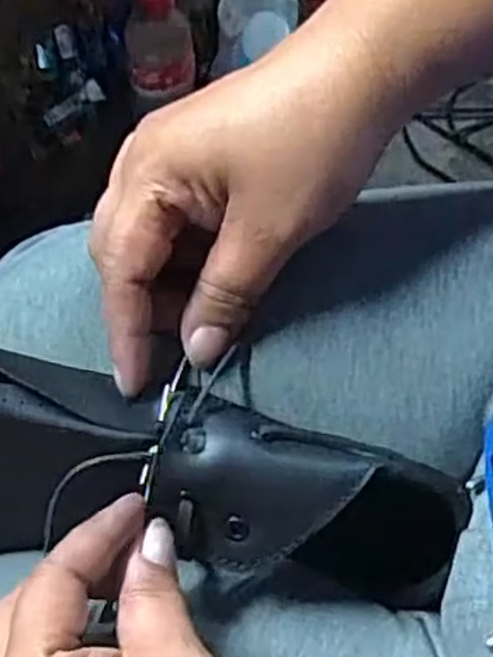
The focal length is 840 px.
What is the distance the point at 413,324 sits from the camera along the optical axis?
310mm

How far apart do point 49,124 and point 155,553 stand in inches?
22.76

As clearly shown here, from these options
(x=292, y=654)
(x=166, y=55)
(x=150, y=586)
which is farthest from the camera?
(x=166, y=55)

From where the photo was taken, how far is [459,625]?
283mm

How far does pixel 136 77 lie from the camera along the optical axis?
742mm

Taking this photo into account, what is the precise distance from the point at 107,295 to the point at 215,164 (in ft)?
0.18

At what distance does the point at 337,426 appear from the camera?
31.0 centimetres

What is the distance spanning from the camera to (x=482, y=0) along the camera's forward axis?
0.874 feet

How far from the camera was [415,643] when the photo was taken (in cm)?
30.0

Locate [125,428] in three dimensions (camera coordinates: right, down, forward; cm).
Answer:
(-4.1, 3.5, 28.5)

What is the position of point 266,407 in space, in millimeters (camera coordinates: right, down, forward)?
(7, 29, 309)

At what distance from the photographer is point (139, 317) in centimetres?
28.8

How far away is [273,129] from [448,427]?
0.12 meters

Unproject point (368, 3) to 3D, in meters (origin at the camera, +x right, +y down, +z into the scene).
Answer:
(0.037, -0.100, 0.273)

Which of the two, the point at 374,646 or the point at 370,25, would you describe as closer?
the point at 370,25

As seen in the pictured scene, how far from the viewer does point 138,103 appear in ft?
2.58

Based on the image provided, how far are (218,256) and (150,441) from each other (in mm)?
67

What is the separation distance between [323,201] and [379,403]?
77mm

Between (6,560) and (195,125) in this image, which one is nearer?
(195,125)

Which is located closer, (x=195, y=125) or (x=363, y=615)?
(x=195, y=125)

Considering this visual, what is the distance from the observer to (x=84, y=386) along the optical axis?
29.4 cm

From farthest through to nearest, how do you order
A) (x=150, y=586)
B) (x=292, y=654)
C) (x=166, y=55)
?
(x=166, y=55), (x=292, y=654), (x=150, y=586)

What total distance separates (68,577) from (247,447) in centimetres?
7.8
